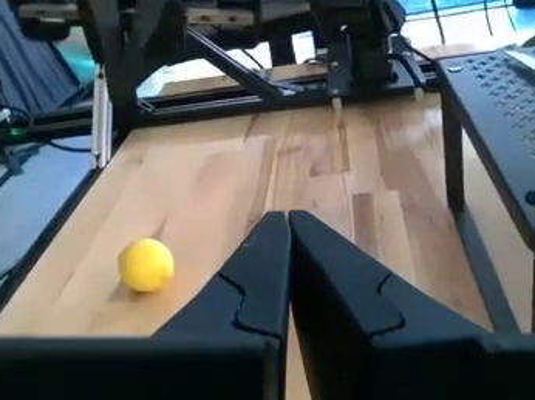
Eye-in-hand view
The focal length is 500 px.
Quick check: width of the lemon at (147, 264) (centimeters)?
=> 4.5 centimeters
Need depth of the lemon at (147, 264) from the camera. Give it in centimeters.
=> 41.5 centimeters
